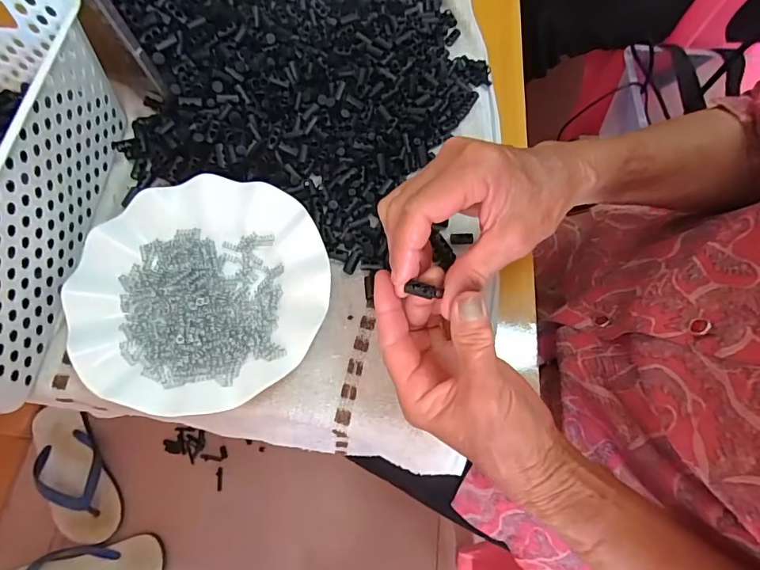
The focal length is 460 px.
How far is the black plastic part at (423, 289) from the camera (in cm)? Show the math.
Opposite edges: (404, 285), (443, 295)
Real size ≈ 2.5 cm
Apparent size = sqrt((443 - 404)^2 + (295 - 285)^2) = 40 px
Distance from the camera = focal length * real size / apparent size = 460 * 2.5 / 40 = 28.8 cm
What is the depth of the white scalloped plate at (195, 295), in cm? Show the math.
Opposite edges: (60, 295), (330, 295)
Real size ≈ 20.1 cm
Apparent size = 330 - 60 = 270 px
Distance from the camera = focal length * real size / apparent size = 460 * 20.1 / 270 = 34.2 cm
